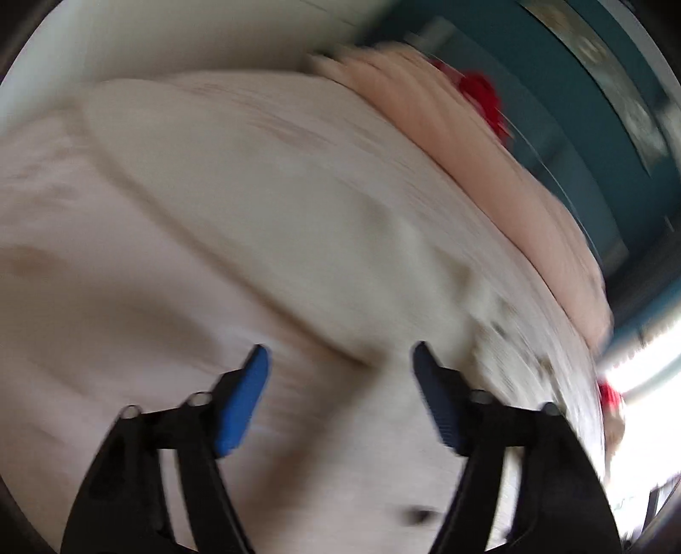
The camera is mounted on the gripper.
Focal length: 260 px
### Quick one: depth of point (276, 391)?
5 inches.

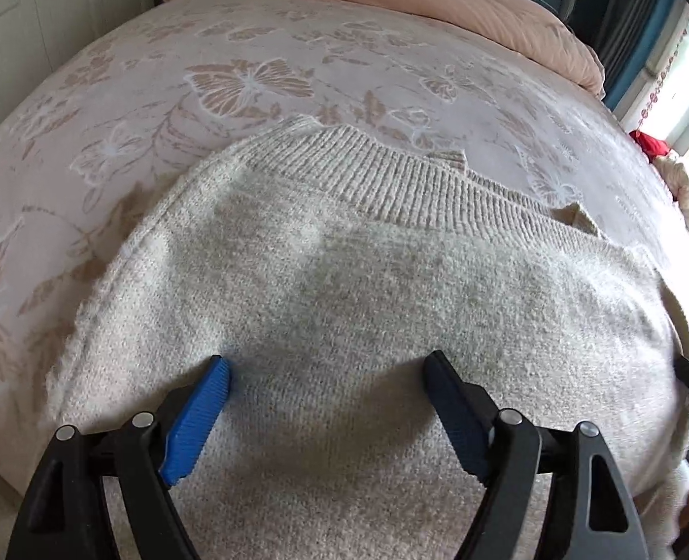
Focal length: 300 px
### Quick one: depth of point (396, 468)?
4 inches.

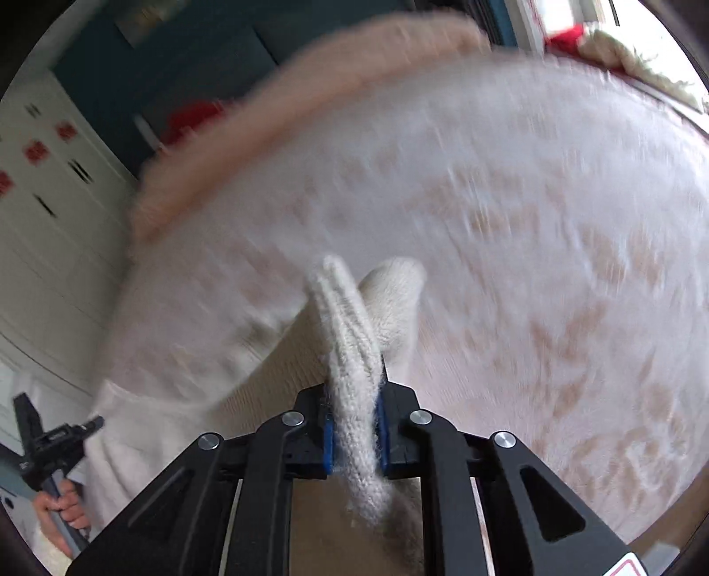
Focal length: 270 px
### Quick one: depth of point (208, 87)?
43 inches.

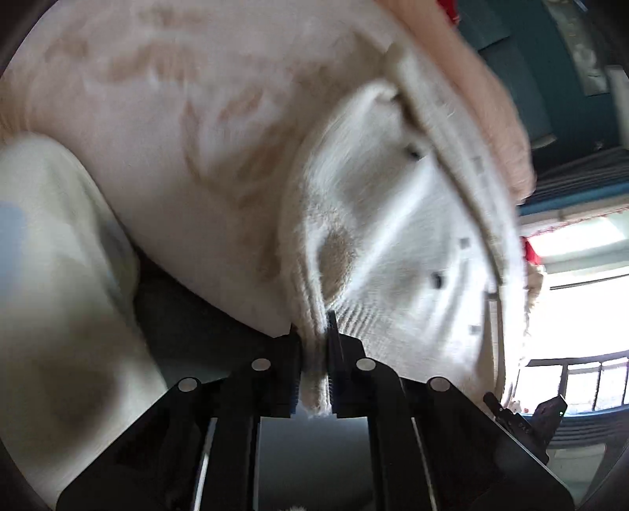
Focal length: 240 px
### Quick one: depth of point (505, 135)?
33 inches.

